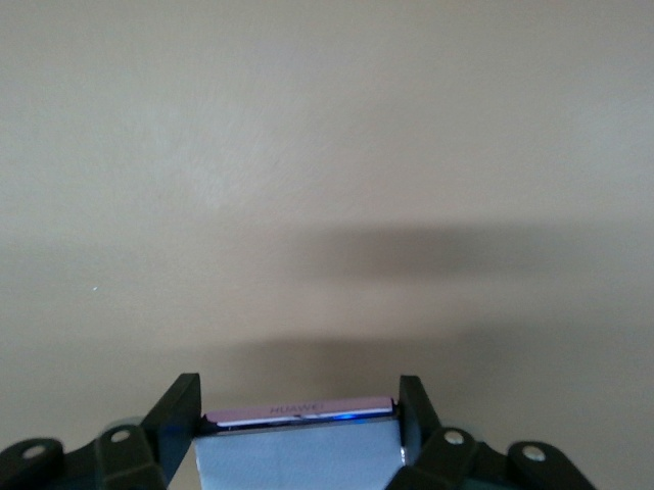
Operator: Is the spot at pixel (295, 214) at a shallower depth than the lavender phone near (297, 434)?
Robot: no
